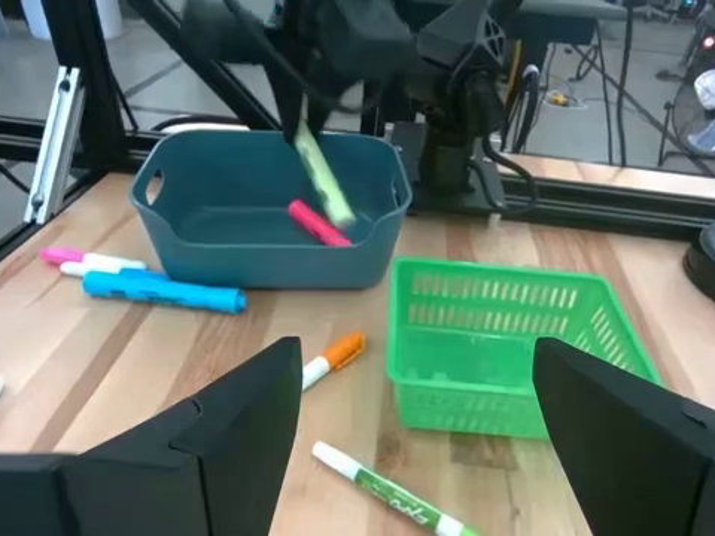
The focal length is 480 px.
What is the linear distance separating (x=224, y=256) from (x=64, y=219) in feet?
0.663

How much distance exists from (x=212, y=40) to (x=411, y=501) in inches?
11.96

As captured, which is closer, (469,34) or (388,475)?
(388,475)

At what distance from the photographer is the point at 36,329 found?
33.5 cm

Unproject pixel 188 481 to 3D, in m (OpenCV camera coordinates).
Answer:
(-0.019, 0.025, 0.055)

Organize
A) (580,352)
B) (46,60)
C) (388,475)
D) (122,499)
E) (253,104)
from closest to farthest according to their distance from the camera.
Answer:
1. (122,499)
2. (580,352)
3. (388,475)
4. (253,104)
5. (46,60)

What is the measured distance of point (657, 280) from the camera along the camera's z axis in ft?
1.398

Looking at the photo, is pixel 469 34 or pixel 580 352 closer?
pixel 580 352

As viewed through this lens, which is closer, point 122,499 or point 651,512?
point 122,499

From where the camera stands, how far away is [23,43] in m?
3.501

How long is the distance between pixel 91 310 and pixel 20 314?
47 mm

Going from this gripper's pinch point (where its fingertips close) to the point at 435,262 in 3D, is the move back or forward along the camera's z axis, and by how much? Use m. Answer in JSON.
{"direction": "forward", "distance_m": 0.219}

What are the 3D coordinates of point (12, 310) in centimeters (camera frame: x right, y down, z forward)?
(-24.7, 3.0, 34.9)

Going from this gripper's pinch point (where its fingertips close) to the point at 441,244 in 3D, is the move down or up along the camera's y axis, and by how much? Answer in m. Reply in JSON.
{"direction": "up", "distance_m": 0.041}

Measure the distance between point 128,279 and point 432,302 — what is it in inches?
8.89

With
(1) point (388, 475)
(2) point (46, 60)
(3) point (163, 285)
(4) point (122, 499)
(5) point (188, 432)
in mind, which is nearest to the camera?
(4) point (122, 499)

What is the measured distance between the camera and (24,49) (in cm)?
341.0

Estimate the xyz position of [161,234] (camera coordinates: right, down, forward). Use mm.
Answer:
(-134, -23, 333)

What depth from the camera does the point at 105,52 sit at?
46.5cm

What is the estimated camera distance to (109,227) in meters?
0.442

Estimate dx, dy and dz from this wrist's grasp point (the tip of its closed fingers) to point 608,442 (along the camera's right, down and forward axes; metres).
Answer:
(0.027, 0.009, -0.032)

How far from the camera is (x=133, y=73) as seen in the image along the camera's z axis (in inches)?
124.19

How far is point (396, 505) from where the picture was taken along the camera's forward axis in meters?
0.248

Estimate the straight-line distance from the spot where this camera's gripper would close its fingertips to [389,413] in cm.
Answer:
20.2

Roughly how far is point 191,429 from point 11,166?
2.003 feet

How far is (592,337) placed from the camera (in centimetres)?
32.3
